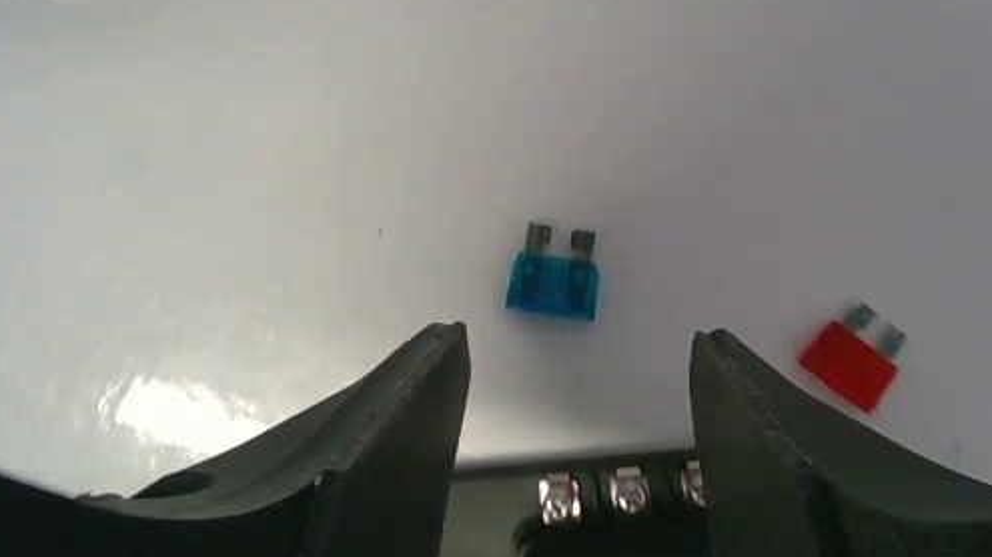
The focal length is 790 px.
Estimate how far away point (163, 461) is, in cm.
17.6
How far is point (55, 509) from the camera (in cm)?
3.8
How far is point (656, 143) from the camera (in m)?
0.166
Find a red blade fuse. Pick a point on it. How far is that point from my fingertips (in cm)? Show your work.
Where the fingertips would meet: at (562, 345), depth ≈ 14.9 cm
Red blade fuse: at (852, 365), depth ≈ 16.7 cm
Forward = object depth - fingertip depth = 16.7 - 14.9 = 1.8 cm
Right of the fingertips ≈ 6.1 cm
Down from the fingertips ≈ 0.7 cm
Straight-line distance = √(forward² + right² + down²) = √(1.8² + 6.1² + 0.7²) = 6.4 cm
